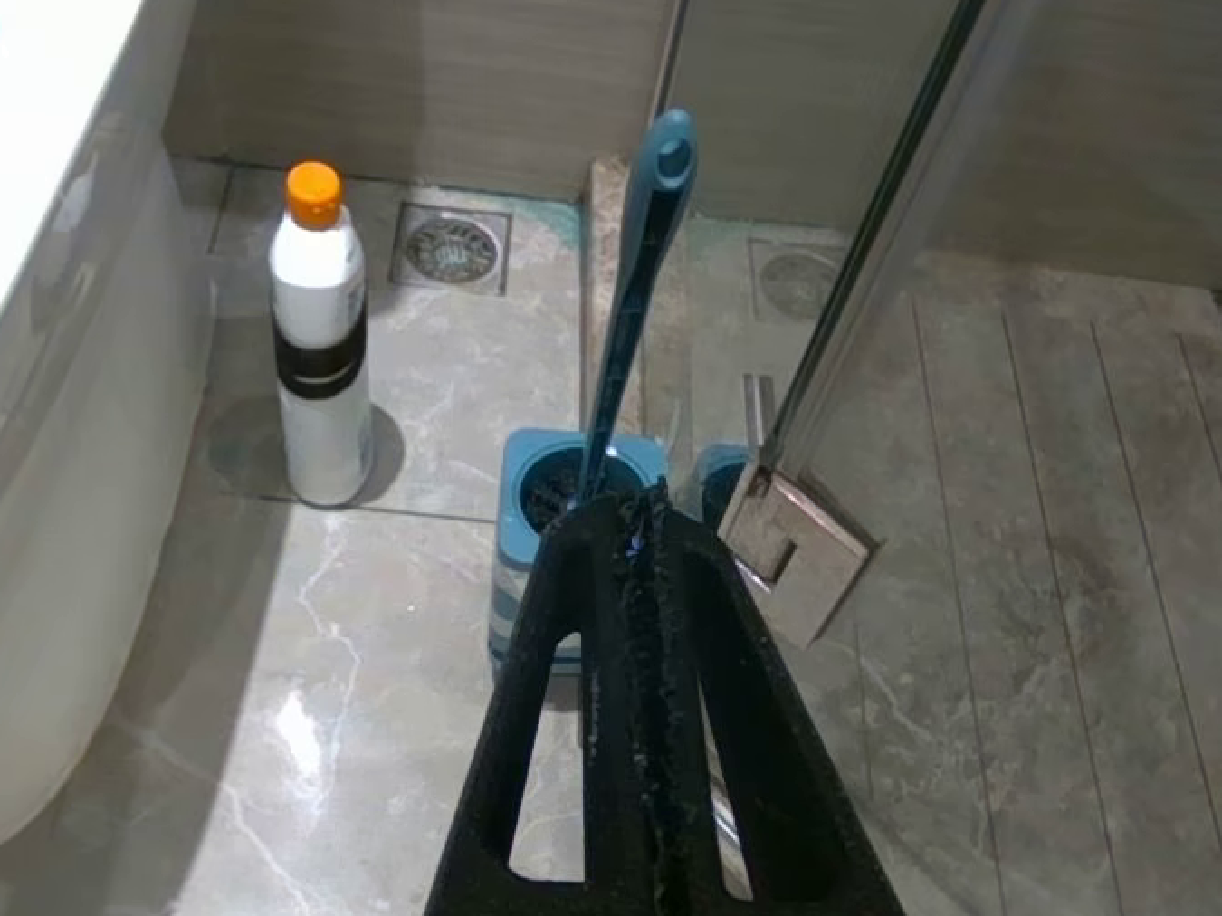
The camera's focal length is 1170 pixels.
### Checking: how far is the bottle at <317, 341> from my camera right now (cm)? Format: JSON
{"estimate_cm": 76.1}

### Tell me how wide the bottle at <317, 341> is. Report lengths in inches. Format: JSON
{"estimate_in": 2.4}

